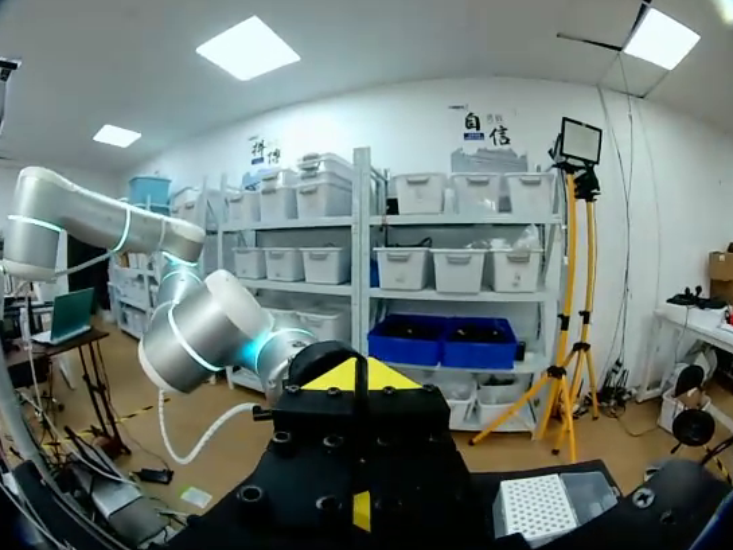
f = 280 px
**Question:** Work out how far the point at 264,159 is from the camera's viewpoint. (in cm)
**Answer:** 245.2

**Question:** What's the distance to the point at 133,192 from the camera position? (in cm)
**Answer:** 227.7

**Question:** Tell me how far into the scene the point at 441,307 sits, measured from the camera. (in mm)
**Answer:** 2057

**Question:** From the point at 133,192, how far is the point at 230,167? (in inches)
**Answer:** 48.5

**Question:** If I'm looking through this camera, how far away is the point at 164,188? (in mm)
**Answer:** 2661

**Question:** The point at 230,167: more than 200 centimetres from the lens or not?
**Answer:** yes

